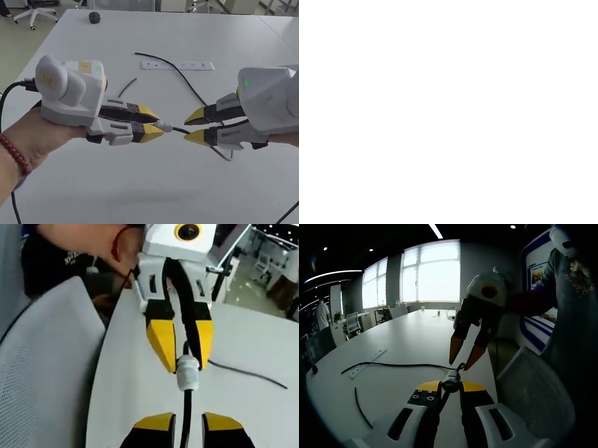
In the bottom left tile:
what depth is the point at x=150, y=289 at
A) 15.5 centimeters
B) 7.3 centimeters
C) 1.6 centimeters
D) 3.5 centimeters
A

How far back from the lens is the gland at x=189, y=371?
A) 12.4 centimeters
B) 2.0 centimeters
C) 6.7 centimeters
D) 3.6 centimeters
A

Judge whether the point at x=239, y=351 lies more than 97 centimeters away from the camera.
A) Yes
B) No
B

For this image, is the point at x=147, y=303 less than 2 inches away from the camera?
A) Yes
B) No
B

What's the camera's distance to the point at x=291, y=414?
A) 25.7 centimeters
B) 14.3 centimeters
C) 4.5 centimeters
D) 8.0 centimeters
A

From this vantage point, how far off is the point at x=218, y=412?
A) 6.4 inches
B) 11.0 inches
B

